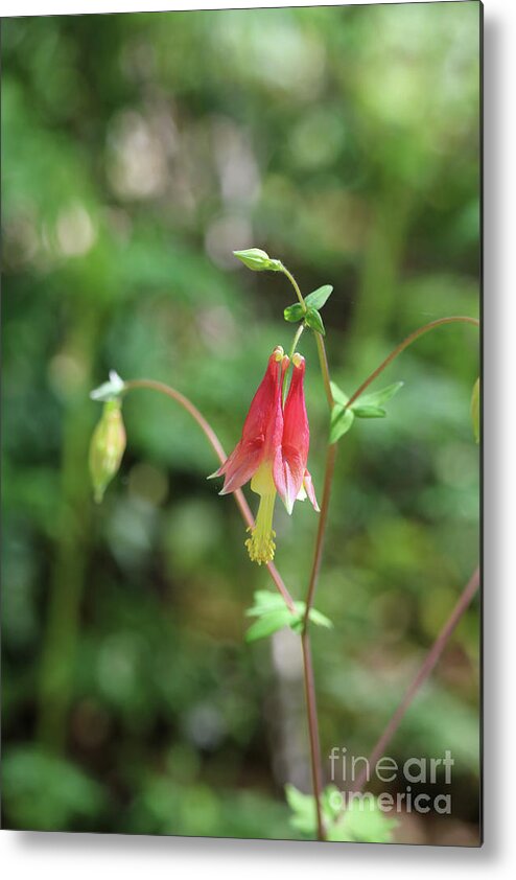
### Depth check: is the columbine flower petal located at (292, 440) in front of the spot at (286, 559) from the camera's point of view? (Y/N)
Y

### So how far is the columbine flower petal located at (292, 440) from the small green leaflet located at (341, 816) in mm?
80 mm

### Quick one: depth of the reddish stem located at (421, 675) in mm?
318 mm

### Estimate how far from the lens the thin curved stem located at (221, 459) is. Report lengths in mm.
314 mm

### What's the distance from my viewpoint to the red columbine flower in mm?
277 mm

